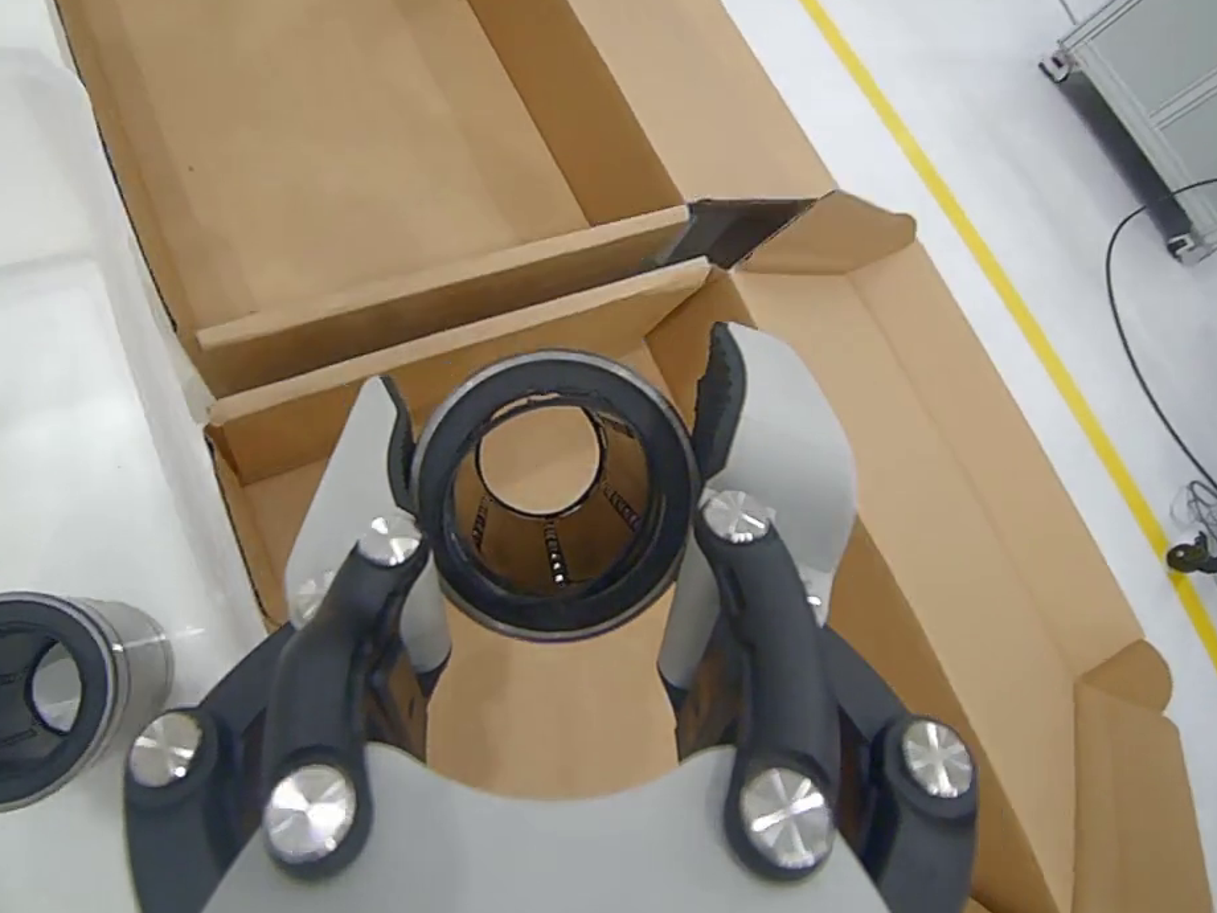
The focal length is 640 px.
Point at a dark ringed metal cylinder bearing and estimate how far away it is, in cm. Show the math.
Position in the image: (548, 609)
Opposite edges: (508, 360), (609, 632)
Apparent size = √((609 − 508)² + (632 − 360)²) = 290 px
Actual size ≈ 5.1 cm
Distance = focal length × actual size ÷ apparent size = 640 × 5.1 ÷ 290 = 11.3 cm
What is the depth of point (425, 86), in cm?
34.5
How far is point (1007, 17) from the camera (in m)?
2.400
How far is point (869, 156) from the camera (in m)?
1.562
